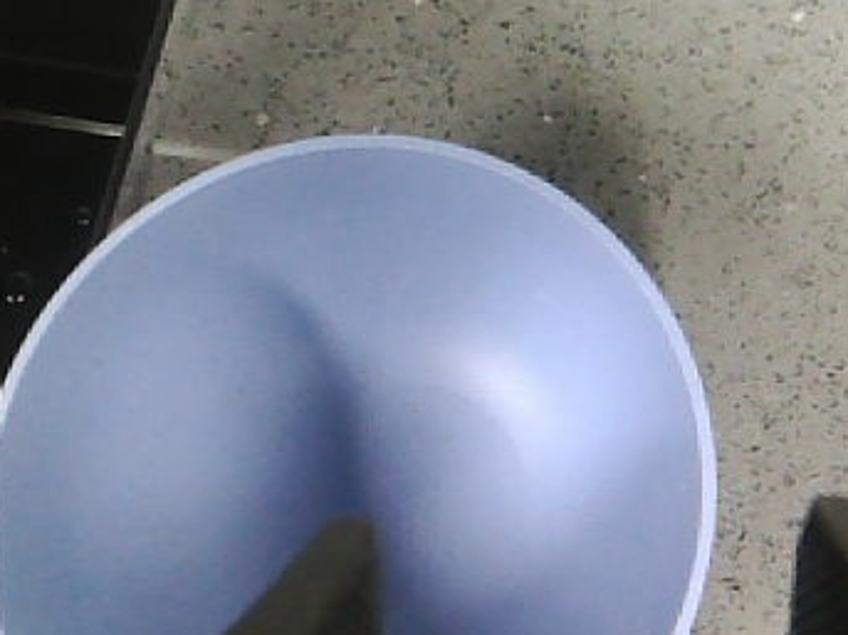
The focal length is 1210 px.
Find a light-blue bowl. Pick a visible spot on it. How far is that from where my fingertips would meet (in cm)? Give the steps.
Where the fingertips would meet: pixel (599, 596), depth ~ 11.7 cm
Light-blue bowl: pixel (389, 329), depth ~ 31.1 cm
Forward = object depth - fingertip depth = 31.1 - 11.7 = 19.4 cm
Right of the fingertips ~ -5.3 cm
Down from the fingertips ~ -1.6 cm
Total distance = sqrt(forward**2 + right**2 + down**2) = sqrt(19.4**2 + (-5.3)**2 + (-1.6)**2) = 20.2 cm
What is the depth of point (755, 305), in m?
0.33
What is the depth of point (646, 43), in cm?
35.0
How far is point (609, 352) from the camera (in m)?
0.28
